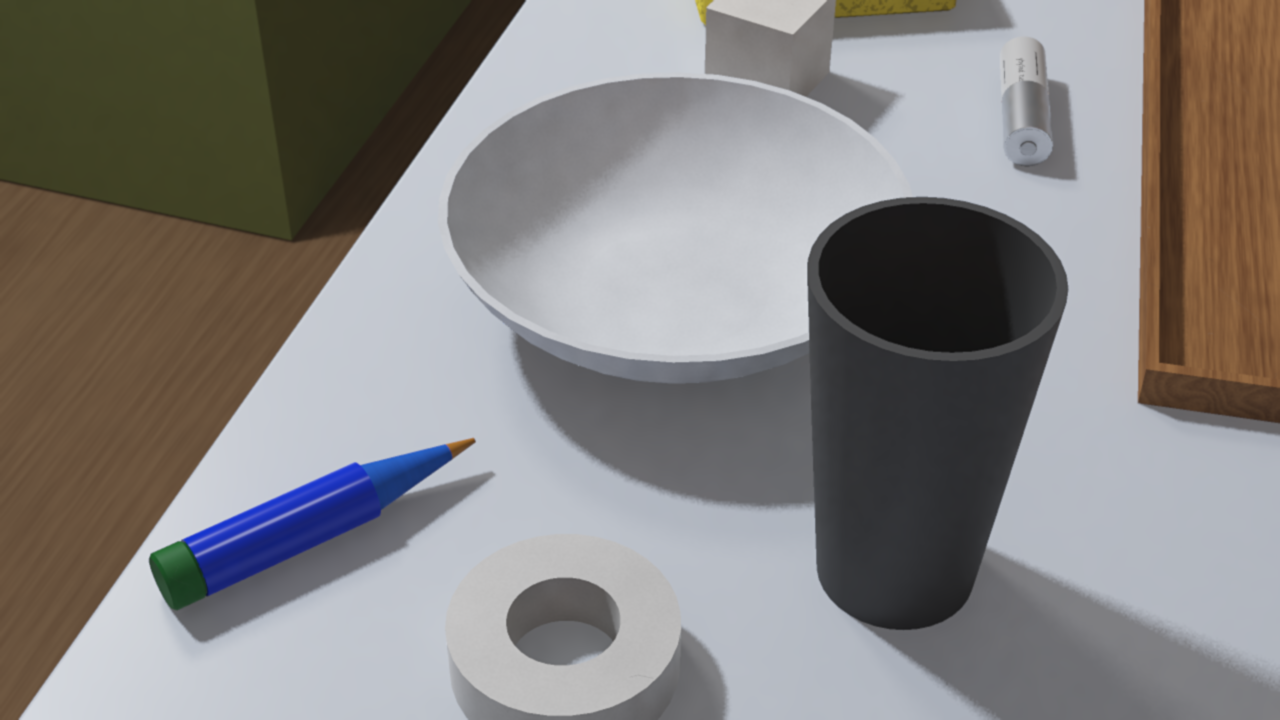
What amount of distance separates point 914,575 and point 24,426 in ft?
4.454

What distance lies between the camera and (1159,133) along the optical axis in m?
0.698

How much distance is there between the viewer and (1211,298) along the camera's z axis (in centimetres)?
64.5

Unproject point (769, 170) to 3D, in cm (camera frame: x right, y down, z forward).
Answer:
(4.8, -7.0, 67.7)

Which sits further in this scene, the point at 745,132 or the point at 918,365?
the point at 745,132

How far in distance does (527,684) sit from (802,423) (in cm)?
14.9

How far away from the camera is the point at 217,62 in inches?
70.41

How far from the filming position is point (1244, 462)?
58.8 cm

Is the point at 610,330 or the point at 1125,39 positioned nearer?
the point at 610,330

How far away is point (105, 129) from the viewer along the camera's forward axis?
1.894m

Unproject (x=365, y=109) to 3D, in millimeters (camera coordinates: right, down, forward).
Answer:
(-302, -275, 2027)

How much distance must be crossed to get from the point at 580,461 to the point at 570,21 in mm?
265

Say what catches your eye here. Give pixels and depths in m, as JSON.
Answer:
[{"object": "battery", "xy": [1025, 102], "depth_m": 0.708}, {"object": "marker", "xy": [289, 524], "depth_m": 0.545}]

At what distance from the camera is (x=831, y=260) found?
0.495 metres

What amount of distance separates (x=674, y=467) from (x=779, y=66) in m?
0.205

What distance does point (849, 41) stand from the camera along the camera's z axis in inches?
30.49

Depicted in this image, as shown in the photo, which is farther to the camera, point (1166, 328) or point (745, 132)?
point (745, 132)

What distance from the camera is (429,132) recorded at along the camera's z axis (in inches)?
81.37
